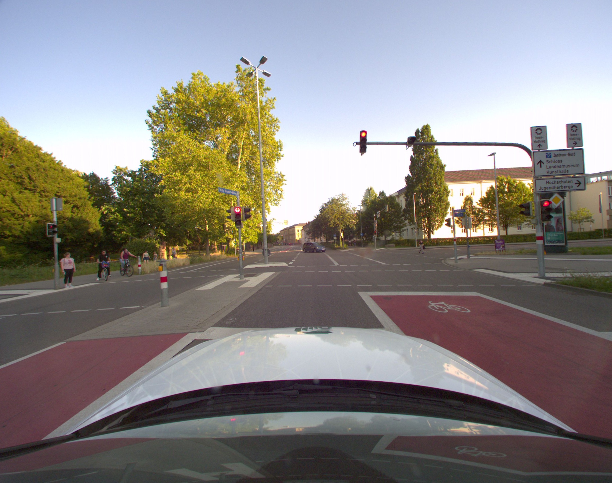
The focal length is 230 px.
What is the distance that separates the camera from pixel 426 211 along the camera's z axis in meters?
38.8

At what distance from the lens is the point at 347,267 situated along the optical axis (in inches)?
547

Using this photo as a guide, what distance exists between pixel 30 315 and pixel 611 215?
234 ft

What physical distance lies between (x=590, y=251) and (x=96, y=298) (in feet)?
90.6

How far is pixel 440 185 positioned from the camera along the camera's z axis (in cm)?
3776

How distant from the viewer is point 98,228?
30.5 meters

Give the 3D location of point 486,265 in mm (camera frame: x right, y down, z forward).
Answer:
(9808, 1395, 12743)

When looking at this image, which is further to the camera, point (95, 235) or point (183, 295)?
point (95, 235)

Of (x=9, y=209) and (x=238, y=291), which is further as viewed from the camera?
(x=9, y=209)

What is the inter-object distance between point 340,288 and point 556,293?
6159mm

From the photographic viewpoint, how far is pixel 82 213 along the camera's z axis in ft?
93.1

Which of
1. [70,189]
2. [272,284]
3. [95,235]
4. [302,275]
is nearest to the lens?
[272,284]

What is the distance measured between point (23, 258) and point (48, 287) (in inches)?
855

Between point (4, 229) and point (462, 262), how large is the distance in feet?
136

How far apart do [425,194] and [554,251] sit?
23.5 meters

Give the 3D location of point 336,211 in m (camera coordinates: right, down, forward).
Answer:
(4.71, -5.11, 41.24)

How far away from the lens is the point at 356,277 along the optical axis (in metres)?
9.60

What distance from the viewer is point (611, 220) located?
41.1 m

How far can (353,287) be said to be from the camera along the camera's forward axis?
24.5 ft

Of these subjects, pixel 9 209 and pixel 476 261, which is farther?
pixel 9 209

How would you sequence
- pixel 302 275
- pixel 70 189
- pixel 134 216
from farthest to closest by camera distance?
pixel 134 216 → pixel 70 189 → pixel 302 275

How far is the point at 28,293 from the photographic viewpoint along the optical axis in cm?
1012

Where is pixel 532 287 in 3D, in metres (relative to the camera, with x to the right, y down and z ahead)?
(7.22, 1.51, 7.44)
